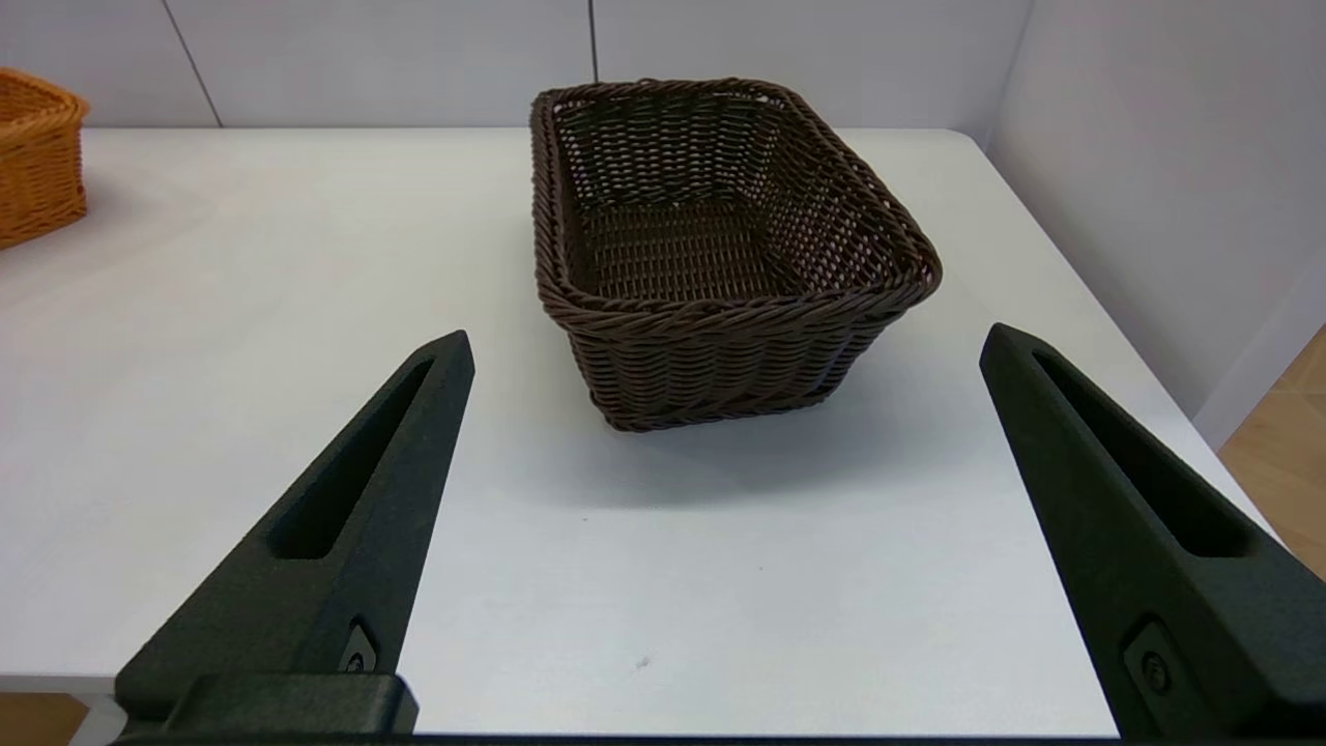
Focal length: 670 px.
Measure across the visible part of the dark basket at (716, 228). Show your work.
True span: about 19.4 cm
Edges: (536, 268), (912, 217)
Span in the image = sqrt((912 - 536)^2 + (268 - 217)^2) = 379 px
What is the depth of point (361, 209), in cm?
57.1
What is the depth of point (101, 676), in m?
0.264
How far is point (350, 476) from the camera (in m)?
0.089
